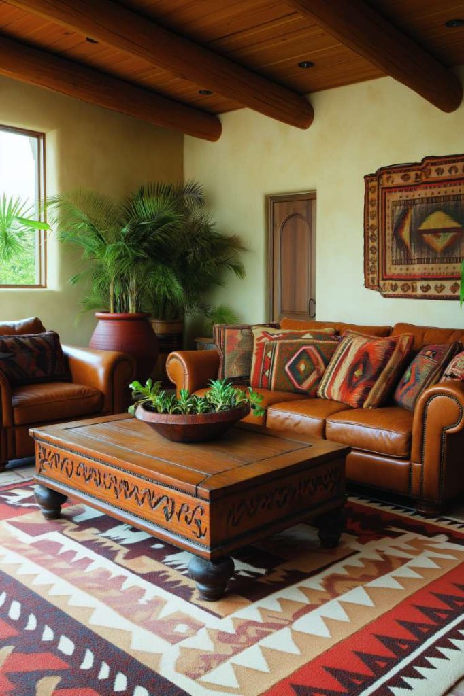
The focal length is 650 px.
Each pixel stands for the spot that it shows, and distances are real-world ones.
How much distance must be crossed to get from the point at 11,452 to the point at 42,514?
0.89 m

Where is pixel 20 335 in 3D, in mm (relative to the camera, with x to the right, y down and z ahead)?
(-1465, -87, 4500)

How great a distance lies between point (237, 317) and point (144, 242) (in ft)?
4.33

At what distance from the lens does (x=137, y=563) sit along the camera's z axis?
2559mm

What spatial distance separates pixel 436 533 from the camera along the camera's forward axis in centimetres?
290

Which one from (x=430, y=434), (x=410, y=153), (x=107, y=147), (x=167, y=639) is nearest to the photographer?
(x=167, y=639)

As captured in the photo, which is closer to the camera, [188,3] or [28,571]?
[28,571]

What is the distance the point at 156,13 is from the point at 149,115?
1.60 m

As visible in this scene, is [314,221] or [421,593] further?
[314,221]

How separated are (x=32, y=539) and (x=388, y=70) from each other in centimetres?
349

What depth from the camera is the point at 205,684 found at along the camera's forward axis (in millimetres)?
1794

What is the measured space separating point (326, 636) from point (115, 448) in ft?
3.67

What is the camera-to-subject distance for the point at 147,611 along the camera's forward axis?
2191 mm

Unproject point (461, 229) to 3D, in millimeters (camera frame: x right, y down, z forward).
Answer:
(1702, -880, 4824)

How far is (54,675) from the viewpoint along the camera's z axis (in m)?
1.83

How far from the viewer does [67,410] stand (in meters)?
4.10

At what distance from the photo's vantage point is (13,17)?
434cm

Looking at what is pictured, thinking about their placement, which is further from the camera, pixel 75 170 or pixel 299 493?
pixel 75 170

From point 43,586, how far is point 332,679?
1115 mm

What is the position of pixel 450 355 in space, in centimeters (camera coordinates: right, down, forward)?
(119, 4, 354)

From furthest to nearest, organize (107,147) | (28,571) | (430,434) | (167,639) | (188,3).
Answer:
1. (107,147)
2. (188,3)
3. (430,434)
4. (28,571)
5. (167,639)

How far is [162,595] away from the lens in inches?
90.8

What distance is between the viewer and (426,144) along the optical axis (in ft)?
16.3
